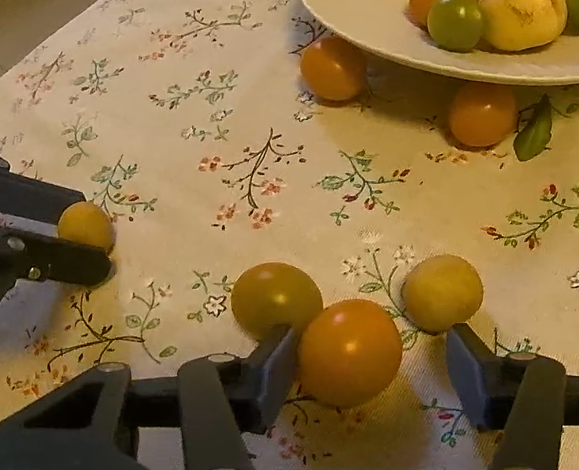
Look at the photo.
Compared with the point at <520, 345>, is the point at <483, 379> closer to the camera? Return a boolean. true
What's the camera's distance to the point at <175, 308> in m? ~0.197m
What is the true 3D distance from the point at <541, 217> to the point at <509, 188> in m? ~0.021m
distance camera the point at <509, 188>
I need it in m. ~0.200m
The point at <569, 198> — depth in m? ~0.186m
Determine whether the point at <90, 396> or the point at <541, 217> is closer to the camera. the point at <90, 396>
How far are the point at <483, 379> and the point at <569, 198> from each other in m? ~0.122m
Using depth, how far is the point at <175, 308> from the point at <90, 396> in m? ~0.114m
